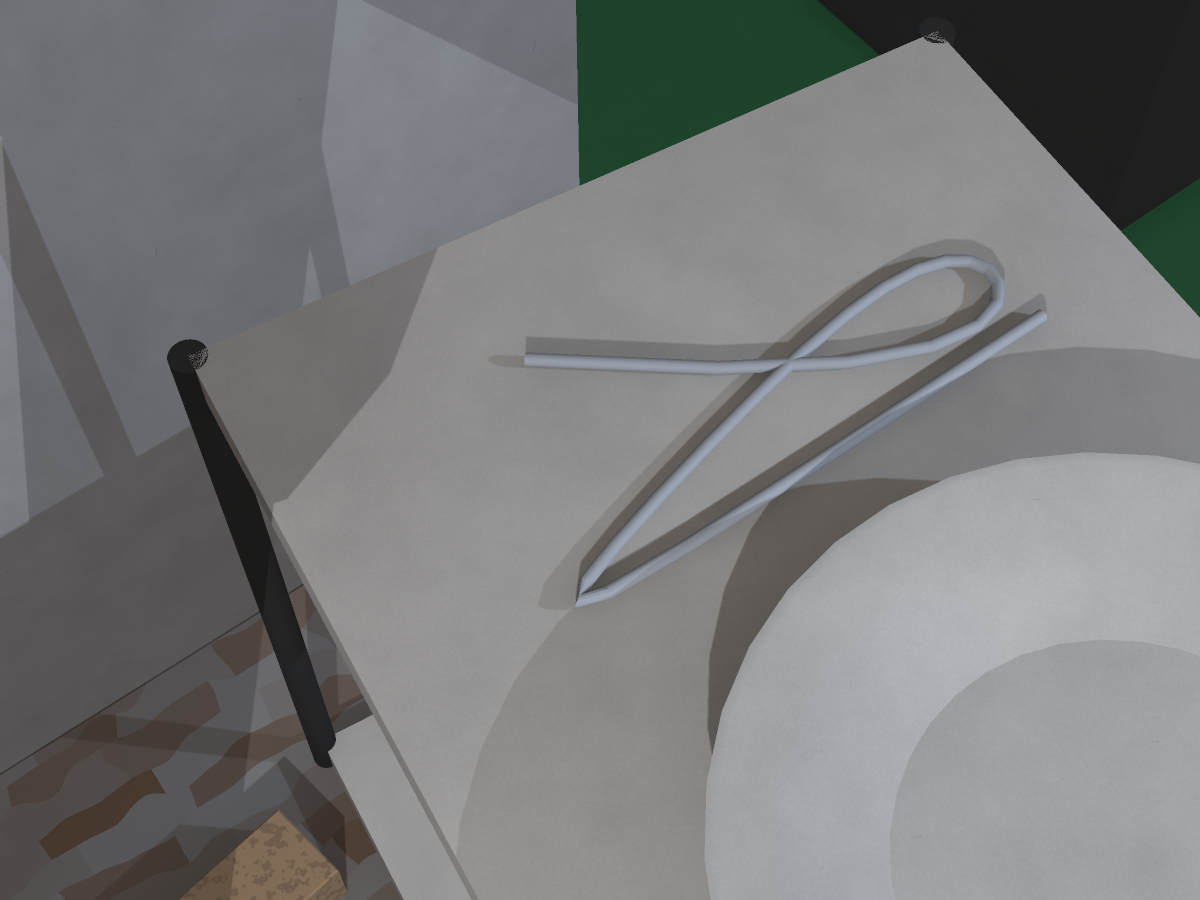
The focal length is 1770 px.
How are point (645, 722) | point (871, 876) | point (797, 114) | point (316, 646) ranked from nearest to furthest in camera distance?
1. point (871, 876)
2. point (645, 722)
3. point (797, 114)
4. point (316, 646)

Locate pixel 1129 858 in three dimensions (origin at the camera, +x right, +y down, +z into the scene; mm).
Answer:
(131, 101, 440)

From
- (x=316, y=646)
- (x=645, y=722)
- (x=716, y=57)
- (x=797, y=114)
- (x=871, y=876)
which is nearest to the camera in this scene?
(x=871, y=876)

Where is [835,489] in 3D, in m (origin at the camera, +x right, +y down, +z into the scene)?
(0.067, 0.011, 0.501)

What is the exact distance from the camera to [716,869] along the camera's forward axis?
16.53 inches

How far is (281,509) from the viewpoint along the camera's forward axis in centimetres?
49.8

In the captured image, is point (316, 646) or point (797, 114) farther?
point (316, 646)

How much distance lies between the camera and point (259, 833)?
0.74 metres

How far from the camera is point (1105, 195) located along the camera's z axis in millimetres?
2028

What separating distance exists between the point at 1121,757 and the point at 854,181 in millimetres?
202

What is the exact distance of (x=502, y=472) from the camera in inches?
19.86

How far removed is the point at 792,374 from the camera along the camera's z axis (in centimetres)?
52.2

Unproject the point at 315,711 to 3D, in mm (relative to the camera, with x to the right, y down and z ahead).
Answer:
(-118, 109, 737)

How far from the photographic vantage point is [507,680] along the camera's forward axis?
18.52 inches

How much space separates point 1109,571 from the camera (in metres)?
0.47

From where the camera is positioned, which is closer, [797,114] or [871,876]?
[871,876]

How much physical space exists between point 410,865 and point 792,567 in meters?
0.32

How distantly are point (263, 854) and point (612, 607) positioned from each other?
1.037ft

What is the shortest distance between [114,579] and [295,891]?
0.54 meters

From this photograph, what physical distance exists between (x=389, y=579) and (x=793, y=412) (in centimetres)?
12.6

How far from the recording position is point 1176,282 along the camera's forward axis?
206.7 centimetres

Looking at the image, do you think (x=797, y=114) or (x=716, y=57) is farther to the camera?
(x=716, y=57)

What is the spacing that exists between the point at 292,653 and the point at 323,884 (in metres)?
0.11
